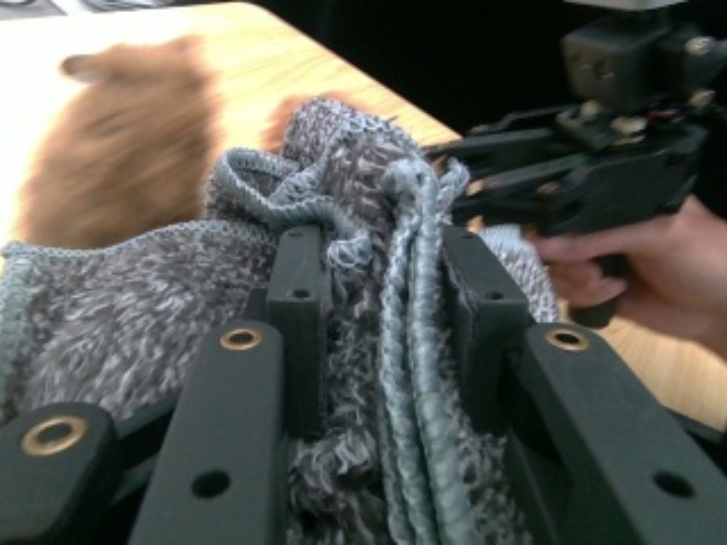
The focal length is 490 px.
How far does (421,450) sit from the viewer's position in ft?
0.271

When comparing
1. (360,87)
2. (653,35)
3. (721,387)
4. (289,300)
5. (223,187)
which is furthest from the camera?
(360,87)

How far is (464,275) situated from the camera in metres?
0.088

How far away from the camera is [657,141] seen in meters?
0.194

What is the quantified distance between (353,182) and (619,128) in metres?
0.144

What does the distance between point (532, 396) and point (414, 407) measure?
2.2 centimetres

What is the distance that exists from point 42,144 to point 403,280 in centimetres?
29.7

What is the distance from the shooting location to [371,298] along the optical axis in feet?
0.319

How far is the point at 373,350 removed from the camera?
0.093 meters

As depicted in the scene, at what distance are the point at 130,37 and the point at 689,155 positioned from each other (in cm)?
42.7

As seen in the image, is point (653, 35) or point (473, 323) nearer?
point (473, 323)

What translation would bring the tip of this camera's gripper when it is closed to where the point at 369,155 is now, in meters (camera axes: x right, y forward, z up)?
(0.000, 0.004, 0.022)

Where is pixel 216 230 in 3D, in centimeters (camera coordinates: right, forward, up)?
(-3.7, 12.4, 1.1)

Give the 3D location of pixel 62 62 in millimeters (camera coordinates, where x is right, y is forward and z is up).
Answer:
(-225, 358, 157)

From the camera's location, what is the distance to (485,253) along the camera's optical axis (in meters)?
0.098

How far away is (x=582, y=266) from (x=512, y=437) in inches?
6.66

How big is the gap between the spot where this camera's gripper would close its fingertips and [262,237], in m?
0.030

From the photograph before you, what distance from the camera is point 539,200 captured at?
19.3cm

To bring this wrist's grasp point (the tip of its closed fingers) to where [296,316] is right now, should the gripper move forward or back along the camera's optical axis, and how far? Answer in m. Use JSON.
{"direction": "back", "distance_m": 0.027}

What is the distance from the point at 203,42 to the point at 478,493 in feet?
1.578

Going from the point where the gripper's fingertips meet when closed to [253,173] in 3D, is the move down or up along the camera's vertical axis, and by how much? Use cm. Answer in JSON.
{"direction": "up", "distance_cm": 2.2}

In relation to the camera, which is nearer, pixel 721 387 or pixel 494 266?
pixel 494 266

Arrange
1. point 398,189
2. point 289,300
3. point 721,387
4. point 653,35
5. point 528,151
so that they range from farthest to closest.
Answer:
point 721,387, point 528,151, point 653,35, point 398,189, point 289,300

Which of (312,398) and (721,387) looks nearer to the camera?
(312,398)

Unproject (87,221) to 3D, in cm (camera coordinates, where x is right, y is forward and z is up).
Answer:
(-15.1, 26.4, 2.8)

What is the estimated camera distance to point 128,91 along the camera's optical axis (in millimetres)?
360

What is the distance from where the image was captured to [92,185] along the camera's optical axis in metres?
0.284
